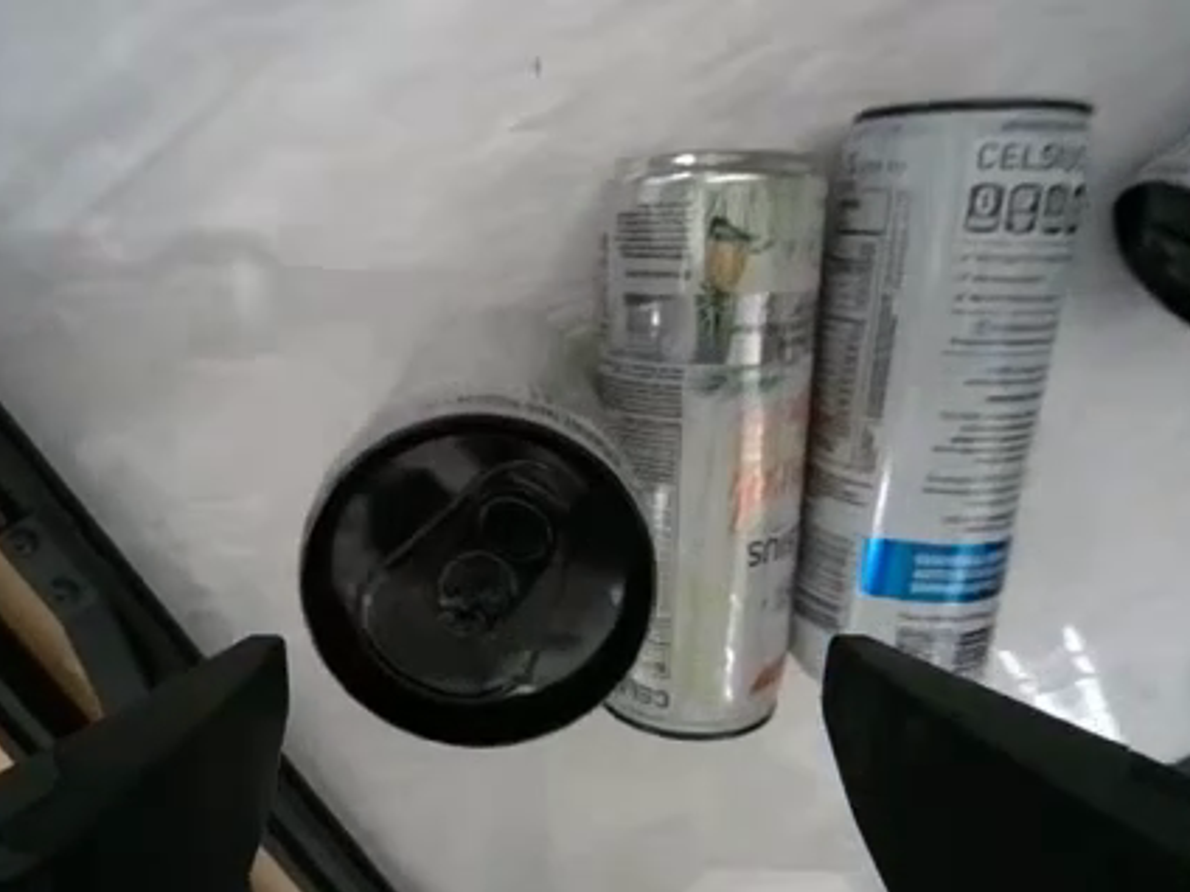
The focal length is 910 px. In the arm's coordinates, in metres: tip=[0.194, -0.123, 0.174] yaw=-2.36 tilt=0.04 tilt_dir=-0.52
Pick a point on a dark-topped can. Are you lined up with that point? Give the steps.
Dark-topped can: pixel (481, 576)
Going straight down, the gripper lands at: (536, 585)
Gap right in the image ~ -0.008 m
Gap up in the image ~ 0.002 m
Image right, in the arm's axes = (cos(yaw), sin(yaw)) = (cos(-2.36), sin(-2.36)) = (-0.710, -0.704)
Image up, in the arm's axes = (-sin(yaw), cos(yaw)) = (0.704, -0.710)
Move = gap right * image right + gap up * image up = -0.008 * (-0.710, -0.704) + 0.002 * (0.704, -0.710) = (0.007, 0.004) m
New position = tip + move = (0.194, -0.123) + (0.007, 0.004) = (0.201, -0.119) m
Distance to move = sqrt(0.007**2 + 0.004**2) = 0.008 m
Lined up (within 0.02 m)? 0.008 < 0.02, so yes
